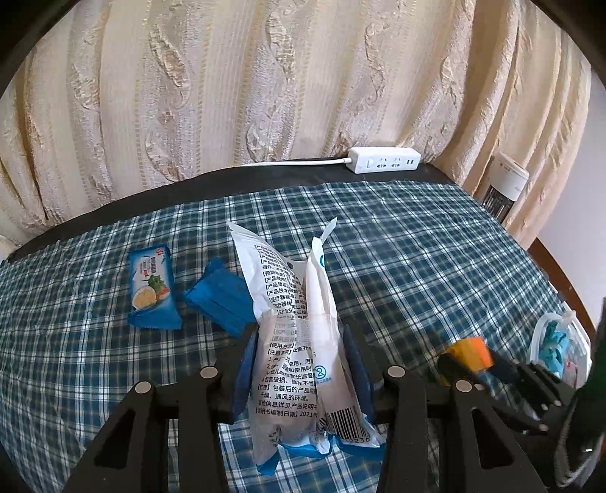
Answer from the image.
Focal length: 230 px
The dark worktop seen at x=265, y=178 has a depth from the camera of 0.357 m.
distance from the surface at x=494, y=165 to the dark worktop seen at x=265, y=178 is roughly 0.617 m
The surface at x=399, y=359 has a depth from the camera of 0.184 m.
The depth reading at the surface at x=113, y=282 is 0.207 m.
